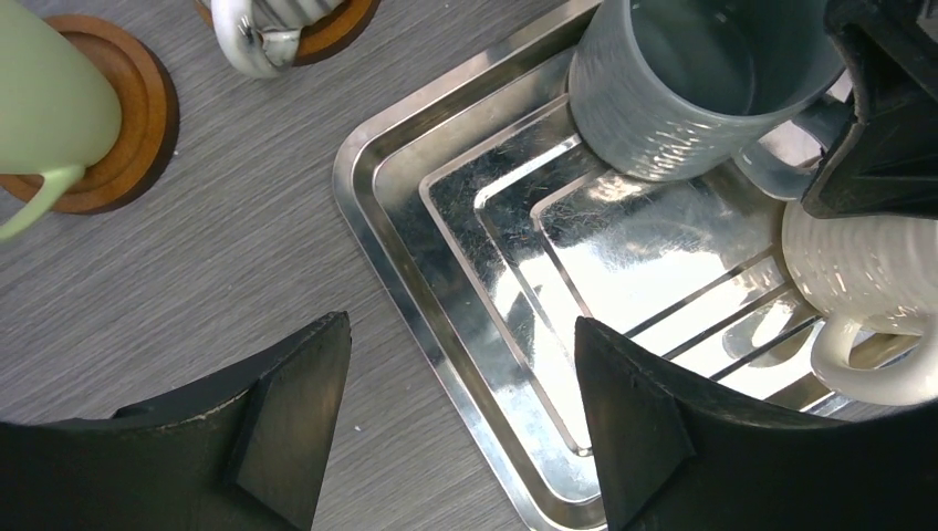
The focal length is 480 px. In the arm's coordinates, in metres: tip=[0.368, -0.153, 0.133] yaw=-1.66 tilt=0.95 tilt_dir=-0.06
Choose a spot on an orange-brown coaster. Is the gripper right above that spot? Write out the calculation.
Orange-brown coaster: pixel (125, 172)
Where the gripper would land: (471, 316)
Error right in the image: about -0.188 m
Error up in the image: about 0.079 m
Image right, in the arm's axes = (cos(yaw), sin(yaw)) = (cos(-1.66), sin(-1.66)) = (-0.089, -0.996)
Image up, in the arm's axes = (-sin(yaw), cos(yaw)) = (0.996, -0.089)
Move = error right * image right + error up * image up = -0.188 * (-0.089, -0.996) + 0.079 * (0.996, -0.089) = (0.095, 0.180) m
Goal = tip + move = (0.368, -0.153) + (0.095, 0.180) = (0.463, 0.027) m
Distance to move = sqrt(0.095^2 + 0.180^2) = 0.204 m
Lined up (within 0.02 m)? 0.204 >= 0.02, so no
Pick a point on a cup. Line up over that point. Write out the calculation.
Cup: pixel (698, 71)
Where the gripper would land: (471, 316)
Error right in the image: about 0.125 m
Error up in the image: about 0.135 m
Image right, in the arm's axes = (cos(yaw), sin(yaw)) = (cos(-1.66), sin(-1.66)) = (-0.089, -0.996)
Image up, in the arm's axes = (-sin(yaw), cos(yaw)) = (0.996, -0.089)
Move = error right * image right + error up * image up = 0.125 * (-0.089, -0.996) + 0.135 * (0.996, -0.089) = (0.123, -0.137) m
Goal = tip + move = (0.368, -0.153) + (0.123, -0.137) = (0.491, -0.290) m
Distance to move = sqrt(0.123^2 + (-0.137)^2) = 0.184 m
Lined up before the move (within 0.02 m)? 0.184 >= 0.02, so no
